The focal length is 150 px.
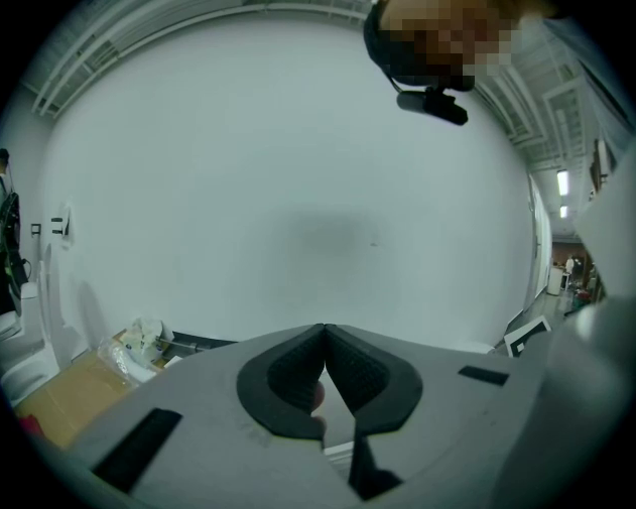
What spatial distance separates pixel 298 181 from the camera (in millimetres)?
422

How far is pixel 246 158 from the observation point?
389 millimetres

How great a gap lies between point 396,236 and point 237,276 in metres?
0.525

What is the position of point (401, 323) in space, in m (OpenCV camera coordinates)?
(0.320, 0.264, 0.513)

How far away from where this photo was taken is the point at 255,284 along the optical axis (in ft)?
1.371

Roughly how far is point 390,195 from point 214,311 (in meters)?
0.691

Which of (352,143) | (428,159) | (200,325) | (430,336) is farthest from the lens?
(430,336)

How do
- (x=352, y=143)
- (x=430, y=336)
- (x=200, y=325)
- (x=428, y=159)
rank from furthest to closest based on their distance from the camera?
(x=430, y=336), (x=428, y=159), (x=352, y=143), (x=200, y=325)

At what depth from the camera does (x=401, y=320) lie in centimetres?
51.1

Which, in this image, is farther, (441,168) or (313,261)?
(441,168)

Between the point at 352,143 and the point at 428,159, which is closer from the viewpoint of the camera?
the point at 352,143

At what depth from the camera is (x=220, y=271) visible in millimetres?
398

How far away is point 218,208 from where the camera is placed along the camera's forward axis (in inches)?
15.20

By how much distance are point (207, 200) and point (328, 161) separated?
0.387m

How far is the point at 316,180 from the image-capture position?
430 millimetres

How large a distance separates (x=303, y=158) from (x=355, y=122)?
25.8 centimetres

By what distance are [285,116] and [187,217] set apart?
45.3cm

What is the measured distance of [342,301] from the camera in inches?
18.31

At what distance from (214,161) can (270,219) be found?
0.875 ft

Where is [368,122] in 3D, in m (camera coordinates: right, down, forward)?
(0.189, -0.497, 0.447)

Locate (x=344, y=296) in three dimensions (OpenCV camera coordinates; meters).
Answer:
(0.082, 0.134, 0.465)

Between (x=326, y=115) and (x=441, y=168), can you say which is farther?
(x=441, y=168)

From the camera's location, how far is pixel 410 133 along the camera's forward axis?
48.1 centimetres
